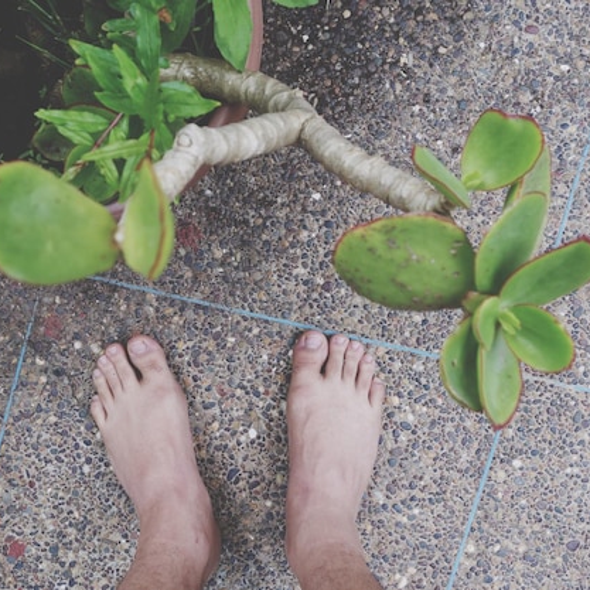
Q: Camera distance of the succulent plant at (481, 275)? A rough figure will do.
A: 85 centimetres
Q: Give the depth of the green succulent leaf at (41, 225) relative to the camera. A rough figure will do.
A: 72 centimetres
